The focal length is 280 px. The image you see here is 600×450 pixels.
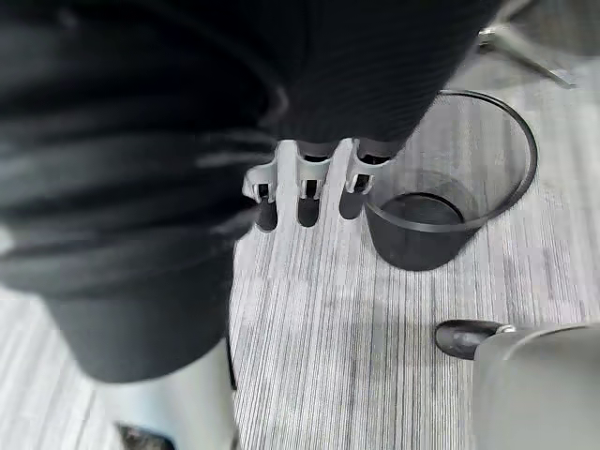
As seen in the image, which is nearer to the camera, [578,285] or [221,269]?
[221,269]

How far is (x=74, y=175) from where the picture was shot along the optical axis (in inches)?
1.71

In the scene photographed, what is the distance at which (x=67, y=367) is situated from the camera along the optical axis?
28.60 inches

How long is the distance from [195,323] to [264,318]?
1.862 feet

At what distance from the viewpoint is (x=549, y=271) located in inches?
19.57

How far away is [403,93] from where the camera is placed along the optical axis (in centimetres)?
6.6

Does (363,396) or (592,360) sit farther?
(363,396)

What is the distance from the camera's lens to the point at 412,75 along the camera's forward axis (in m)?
0.06

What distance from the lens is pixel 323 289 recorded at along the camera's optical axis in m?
0.59

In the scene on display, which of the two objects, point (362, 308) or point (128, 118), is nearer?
point (128, 118)

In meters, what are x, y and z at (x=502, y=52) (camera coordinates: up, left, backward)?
(0.407, -0.463, -0.617)

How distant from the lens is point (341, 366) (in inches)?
20.89

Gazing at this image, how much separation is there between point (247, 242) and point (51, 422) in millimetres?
658

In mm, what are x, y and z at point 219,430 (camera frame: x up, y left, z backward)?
(-46, 17, -66)

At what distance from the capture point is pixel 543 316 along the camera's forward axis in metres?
0.48

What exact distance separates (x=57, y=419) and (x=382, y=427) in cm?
76.1

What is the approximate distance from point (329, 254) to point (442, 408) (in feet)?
1.08
